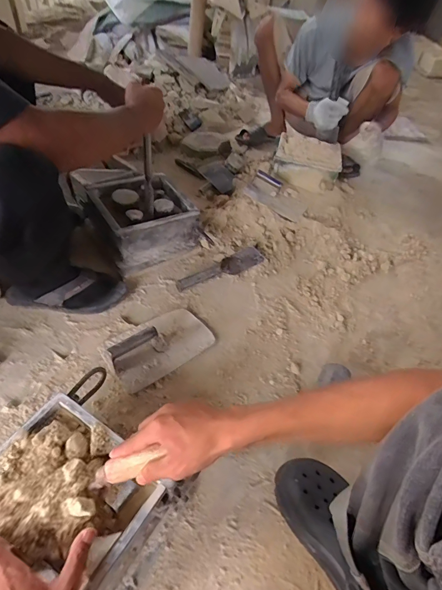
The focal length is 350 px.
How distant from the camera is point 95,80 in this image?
77.7 cm

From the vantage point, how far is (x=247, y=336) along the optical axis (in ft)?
2.75

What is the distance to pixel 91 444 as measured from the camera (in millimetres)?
504

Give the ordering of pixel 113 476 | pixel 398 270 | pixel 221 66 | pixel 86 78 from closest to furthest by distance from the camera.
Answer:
pixel 113 476, pixel 86 78, pixel 398 270, pixel 221 66

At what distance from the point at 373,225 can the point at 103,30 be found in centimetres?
209.4

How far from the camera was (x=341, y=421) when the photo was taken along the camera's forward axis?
37.3cm

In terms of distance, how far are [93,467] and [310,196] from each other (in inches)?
42.65

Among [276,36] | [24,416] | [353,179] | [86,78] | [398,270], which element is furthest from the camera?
[353,179]

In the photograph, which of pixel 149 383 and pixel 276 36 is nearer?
pixel 149 383

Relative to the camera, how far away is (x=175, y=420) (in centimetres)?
39.7

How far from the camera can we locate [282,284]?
0.98m

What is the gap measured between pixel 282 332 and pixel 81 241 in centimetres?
62.7

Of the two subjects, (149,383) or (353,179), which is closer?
(149,383)

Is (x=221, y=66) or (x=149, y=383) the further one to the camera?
(x=221, y=66)

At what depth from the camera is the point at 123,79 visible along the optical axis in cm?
162.9

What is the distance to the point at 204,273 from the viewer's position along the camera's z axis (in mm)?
904

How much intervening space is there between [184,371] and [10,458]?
340 mm

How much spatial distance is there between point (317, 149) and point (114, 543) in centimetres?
121.6

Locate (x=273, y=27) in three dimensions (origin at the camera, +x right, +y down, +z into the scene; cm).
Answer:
(17.8, -90.8, 119.1)

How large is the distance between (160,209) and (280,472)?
0.68 m

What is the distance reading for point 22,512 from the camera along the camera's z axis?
0.42 metres

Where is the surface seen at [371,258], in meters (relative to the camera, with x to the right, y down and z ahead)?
(0.463, -0.112, 1.081)

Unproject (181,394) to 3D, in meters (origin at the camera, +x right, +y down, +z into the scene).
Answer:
(-0.081, 0.203, 0.718)
